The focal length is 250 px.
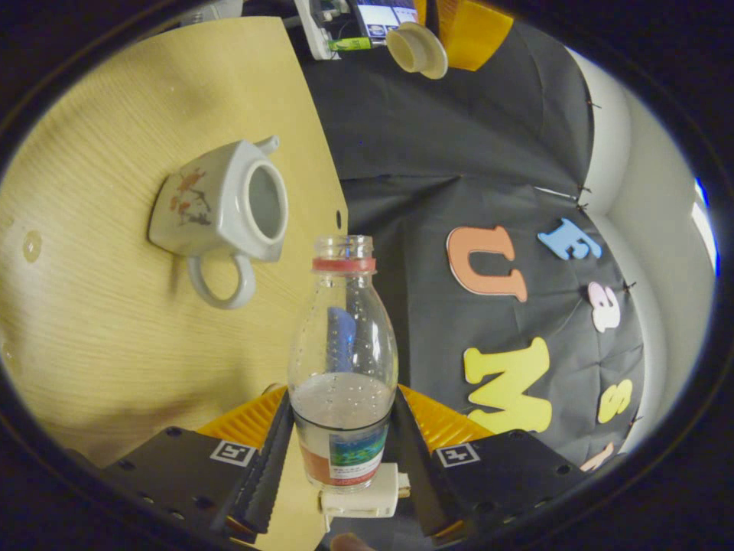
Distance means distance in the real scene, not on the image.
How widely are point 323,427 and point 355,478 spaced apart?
57 mm

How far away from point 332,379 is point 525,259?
79.1 cm

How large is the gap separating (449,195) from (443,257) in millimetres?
243

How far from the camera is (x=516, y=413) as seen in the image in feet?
1.586

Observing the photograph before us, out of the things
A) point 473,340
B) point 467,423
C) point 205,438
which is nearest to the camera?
point 205,438

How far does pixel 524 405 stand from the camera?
493 mm

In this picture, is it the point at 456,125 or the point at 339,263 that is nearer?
the point at 339,263

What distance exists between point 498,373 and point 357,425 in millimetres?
636

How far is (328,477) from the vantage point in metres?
0.102

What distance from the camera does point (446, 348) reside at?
0.634 m

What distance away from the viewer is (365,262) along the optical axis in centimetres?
11.3

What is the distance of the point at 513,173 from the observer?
30.37 inches

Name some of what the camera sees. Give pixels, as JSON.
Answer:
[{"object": "table", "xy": [108, 322]}]

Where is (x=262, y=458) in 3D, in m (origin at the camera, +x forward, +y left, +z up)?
(0.061, 0.036, -0.074)

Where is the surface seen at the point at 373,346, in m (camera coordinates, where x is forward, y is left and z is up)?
(0.110, -0.003, -0.036)

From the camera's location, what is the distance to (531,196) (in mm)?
745

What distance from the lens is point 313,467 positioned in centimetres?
10.5

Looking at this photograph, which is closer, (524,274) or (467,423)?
(467,423)
